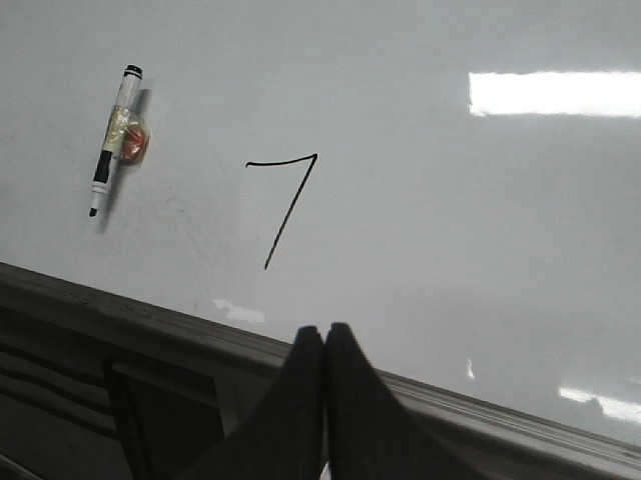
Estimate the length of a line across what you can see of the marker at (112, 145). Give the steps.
Real size ≈ 13.8 cm
Edge pixels: (93, 216), (134, 65)
Size in the image = √((134 - 93)² + (216 - 65)²) = 156 px
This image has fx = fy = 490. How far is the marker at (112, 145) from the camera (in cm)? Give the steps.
Distance from the camera = focal length × real size / size in the image = 490 × 13.8 / 156 = 43.3 cm
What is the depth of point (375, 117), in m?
0.361
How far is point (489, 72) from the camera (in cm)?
33.5
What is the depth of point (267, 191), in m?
0.382
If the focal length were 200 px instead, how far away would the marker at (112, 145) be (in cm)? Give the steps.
Distance from the camera = focal length × real size / size in the image = 200 × 13.8 / 156 = 17.7 cm
